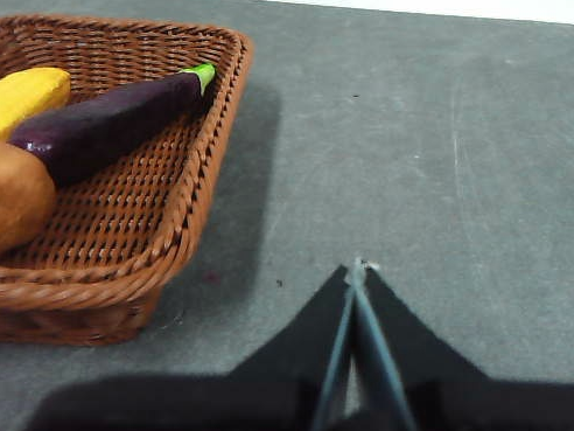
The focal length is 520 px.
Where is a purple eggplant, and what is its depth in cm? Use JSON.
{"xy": [105, 124], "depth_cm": 31.2}
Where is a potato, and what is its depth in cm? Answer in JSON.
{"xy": [11, 199], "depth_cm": 23.5}
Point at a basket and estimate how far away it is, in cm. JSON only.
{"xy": [200, 166], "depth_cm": 27.3}
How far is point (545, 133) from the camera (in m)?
0.462
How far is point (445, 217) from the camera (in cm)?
34.7
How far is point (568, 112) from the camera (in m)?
0.503
